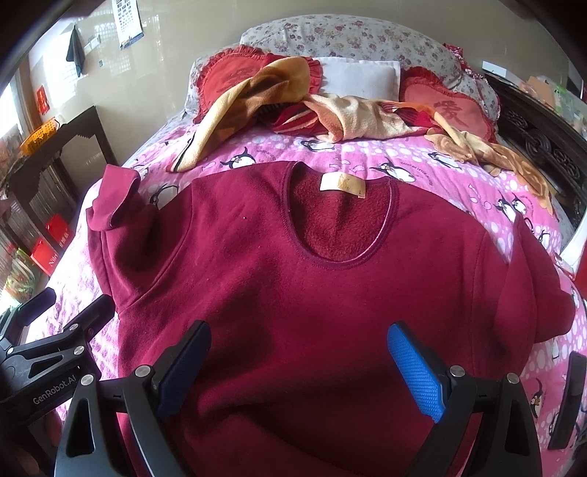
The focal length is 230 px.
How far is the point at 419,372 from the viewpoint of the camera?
0.240 feet

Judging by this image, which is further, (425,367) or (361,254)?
(361,254)

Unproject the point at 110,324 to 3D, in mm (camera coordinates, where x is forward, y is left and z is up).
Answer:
(187, 212, -73)

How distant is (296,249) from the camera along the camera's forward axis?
0.690ft

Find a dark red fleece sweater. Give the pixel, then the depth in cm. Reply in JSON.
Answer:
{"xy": [312, 286], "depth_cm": 19.4}

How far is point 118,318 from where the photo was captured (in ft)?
0.583

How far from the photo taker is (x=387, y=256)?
192 millimetres

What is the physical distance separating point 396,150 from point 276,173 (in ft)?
0.599

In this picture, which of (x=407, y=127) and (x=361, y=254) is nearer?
(x=361, y=254)

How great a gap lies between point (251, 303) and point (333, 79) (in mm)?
696

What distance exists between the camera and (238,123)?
276 mm

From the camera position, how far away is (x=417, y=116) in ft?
1.111

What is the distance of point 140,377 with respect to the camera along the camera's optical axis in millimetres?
62

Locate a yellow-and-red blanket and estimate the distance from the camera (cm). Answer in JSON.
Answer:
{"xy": [330, 110], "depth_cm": 27.3}

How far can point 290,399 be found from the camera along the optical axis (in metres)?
0.135

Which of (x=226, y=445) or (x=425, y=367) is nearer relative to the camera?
(x=425, y=367)

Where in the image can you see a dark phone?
[567, 400]

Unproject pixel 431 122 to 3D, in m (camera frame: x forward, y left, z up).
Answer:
(0.307, -0.254, 0.259)

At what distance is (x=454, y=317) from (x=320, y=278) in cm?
12.7

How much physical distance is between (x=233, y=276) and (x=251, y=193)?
0.085 metres
